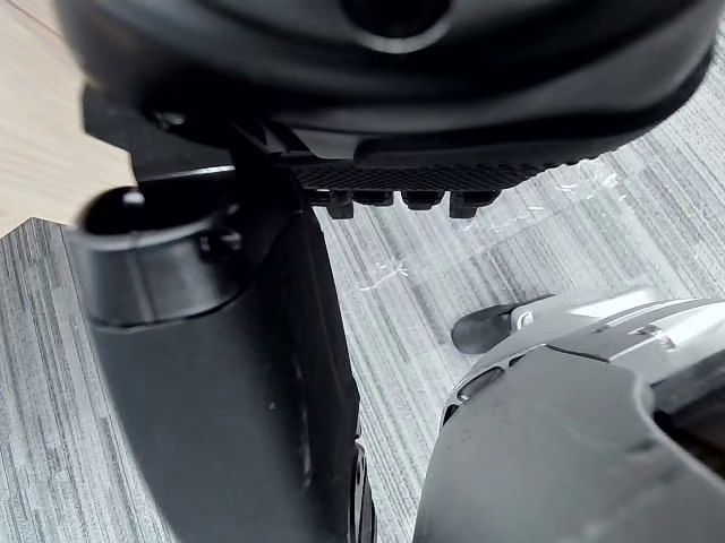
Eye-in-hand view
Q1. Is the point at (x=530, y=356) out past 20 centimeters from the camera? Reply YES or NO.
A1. NO

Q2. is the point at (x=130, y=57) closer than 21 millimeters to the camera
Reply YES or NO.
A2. NO

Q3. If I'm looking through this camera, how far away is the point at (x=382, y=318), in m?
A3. 0.645

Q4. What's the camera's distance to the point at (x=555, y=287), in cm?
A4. 57.2

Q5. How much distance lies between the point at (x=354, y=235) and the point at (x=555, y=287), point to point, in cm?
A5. 37.4

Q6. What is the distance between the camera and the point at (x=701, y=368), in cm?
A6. 8.7

